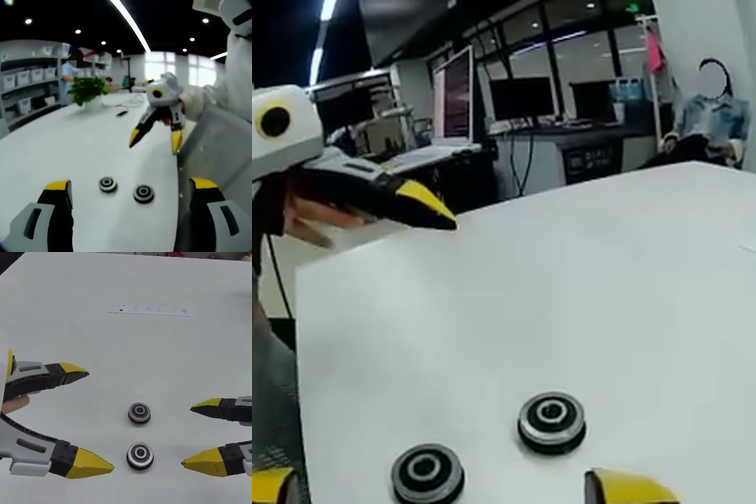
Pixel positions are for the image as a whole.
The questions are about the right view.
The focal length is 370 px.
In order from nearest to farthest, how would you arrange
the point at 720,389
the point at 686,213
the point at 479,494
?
the point at 479,494, the point at 720,389, the point at 686,213

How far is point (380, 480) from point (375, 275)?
0.344 meters

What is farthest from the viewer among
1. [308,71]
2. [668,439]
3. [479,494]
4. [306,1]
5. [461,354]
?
[308,71]

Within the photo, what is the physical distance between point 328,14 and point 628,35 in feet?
9.831

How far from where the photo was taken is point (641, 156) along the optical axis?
2.389m

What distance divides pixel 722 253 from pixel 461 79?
67.2cm

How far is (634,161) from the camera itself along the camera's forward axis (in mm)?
2391

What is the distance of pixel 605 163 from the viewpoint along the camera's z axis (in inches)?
91.31

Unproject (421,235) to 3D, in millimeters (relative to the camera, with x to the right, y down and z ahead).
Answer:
(-142, -30, 629)

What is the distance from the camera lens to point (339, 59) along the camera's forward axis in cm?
444.1

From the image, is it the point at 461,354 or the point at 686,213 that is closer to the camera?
the point at 461,354

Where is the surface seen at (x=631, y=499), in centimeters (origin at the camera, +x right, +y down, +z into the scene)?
(3.8, 6.4, 7.8)

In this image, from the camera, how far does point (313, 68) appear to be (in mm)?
4321

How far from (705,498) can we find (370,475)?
21.0cm

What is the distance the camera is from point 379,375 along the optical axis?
286 mm

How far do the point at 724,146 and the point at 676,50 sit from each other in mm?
861

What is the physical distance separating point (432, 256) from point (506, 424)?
338mm

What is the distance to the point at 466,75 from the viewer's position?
780 mm

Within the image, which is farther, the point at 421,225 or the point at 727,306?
the point at 727,306

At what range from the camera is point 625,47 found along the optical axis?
3211 mm

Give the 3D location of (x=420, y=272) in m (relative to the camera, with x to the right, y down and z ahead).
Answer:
(-0.112, 0.026, 0.481)

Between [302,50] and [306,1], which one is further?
[302,50]

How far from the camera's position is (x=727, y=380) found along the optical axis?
0.233 metres
